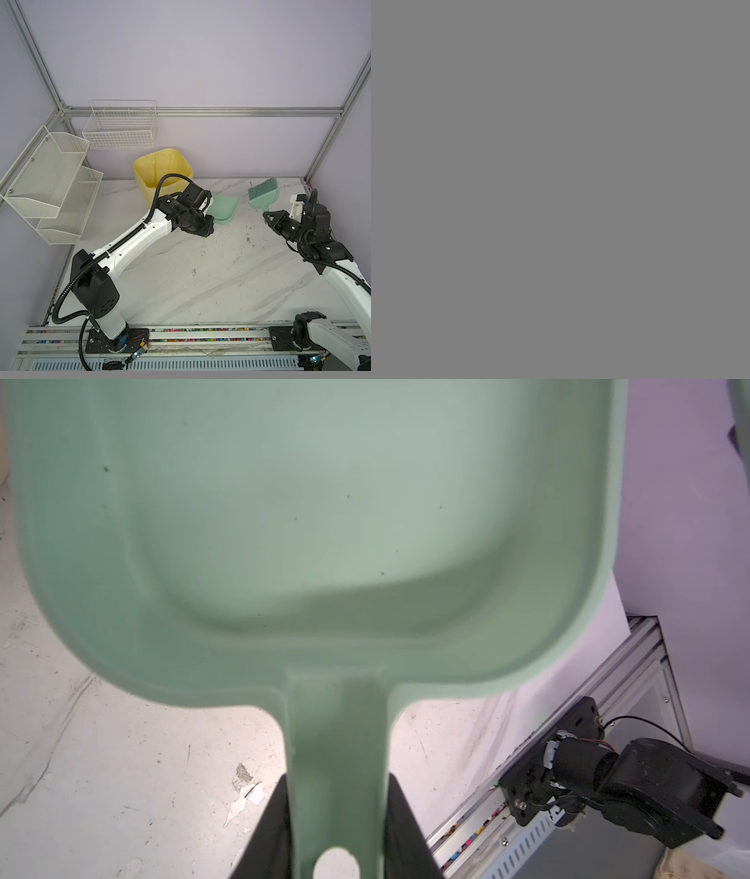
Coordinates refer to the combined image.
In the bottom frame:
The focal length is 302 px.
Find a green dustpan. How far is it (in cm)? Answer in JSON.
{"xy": [336, 519], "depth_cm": 9.2}
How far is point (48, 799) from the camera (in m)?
0.23
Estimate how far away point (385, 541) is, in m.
0.09
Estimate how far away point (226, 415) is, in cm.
8.5
